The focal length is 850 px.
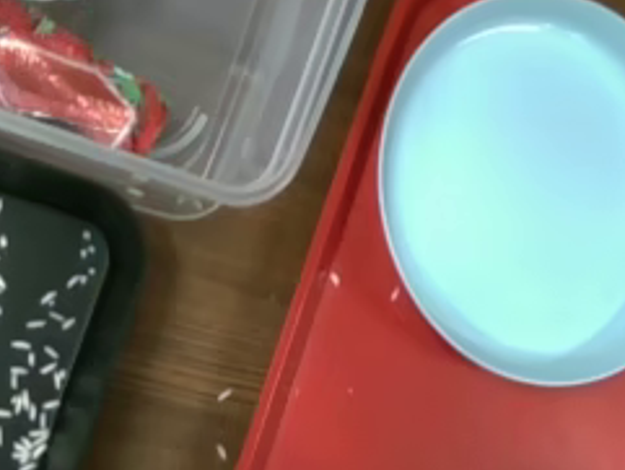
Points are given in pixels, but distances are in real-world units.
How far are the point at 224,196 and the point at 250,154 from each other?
69 mm

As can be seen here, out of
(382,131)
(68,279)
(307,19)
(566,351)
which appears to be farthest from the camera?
(566,351)

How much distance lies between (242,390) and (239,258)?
2.14 inches

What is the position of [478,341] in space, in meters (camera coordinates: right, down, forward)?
(0.076, 0.048, 0.376)

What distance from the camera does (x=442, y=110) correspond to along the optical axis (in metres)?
0.382

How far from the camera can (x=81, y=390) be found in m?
0.333

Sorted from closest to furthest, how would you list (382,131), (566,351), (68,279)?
(68,279), (382,131), (566,351)

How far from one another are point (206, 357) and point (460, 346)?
0.107 metres

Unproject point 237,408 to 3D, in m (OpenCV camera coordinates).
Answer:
(-0.029, 0.071, 0.354)

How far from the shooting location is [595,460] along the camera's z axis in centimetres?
39.8

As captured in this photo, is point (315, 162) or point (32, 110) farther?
point (315, 162)

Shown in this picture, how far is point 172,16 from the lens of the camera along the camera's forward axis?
35.3 centimetres

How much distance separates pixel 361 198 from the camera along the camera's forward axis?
0.372 m

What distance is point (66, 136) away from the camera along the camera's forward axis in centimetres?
28.9

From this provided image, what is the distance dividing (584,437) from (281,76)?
225 mm

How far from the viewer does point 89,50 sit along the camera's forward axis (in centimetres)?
32.9

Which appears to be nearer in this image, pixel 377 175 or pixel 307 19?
pixel 307 19

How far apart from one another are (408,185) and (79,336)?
0.149 m

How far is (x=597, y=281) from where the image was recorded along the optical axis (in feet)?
1.317

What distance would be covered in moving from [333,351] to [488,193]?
0.103 m

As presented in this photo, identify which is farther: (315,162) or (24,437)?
(315,162)

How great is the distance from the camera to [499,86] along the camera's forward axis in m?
0.391

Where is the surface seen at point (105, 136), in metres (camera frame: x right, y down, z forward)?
(-0.077, -0.037, 0.330)
